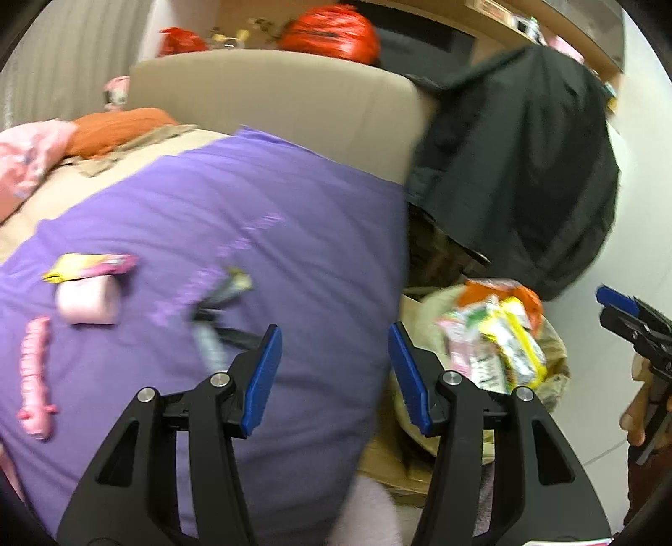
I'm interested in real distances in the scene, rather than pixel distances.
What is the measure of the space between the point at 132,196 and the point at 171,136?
458mm

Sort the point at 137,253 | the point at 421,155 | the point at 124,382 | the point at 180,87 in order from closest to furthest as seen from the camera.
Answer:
the point at 124,382
the point at 137,253
the point at 421,155
the point at 180,87

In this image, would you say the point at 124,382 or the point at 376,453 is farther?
the point at 376,453

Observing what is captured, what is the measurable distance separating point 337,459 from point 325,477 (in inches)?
0.79

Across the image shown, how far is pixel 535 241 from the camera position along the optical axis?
471mm

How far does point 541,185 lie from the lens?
433 mm

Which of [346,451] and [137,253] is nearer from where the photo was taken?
[346,451]

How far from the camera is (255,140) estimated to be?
0.748 metres

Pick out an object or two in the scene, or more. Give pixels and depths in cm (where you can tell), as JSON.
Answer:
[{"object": "dark jacket", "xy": [525, 168], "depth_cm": 46.5}, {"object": "crumpled dark wrapper", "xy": [218, 310], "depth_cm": 24.6}, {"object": "bin", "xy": [554, 336]}, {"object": "purple duvet", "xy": [252, 235], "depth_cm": 35.8}, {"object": "pink tissue roll", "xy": [86, 300]}, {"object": "long pink packet", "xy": [35, 378]}]

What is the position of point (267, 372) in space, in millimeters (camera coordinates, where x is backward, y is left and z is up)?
(-94, 26, -41)

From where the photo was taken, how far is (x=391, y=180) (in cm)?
74.4

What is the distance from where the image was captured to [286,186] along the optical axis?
506 millimetres

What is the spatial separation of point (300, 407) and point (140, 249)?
0.945 feet

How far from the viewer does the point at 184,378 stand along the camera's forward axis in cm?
18.6

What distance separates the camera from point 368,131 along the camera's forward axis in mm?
688

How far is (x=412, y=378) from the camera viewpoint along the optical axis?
78 mm

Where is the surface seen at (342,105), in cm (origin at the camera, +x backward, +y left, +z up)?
(-66.5, -3.0, 48.8)

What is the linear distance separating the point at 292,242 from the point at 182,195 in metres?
0.241
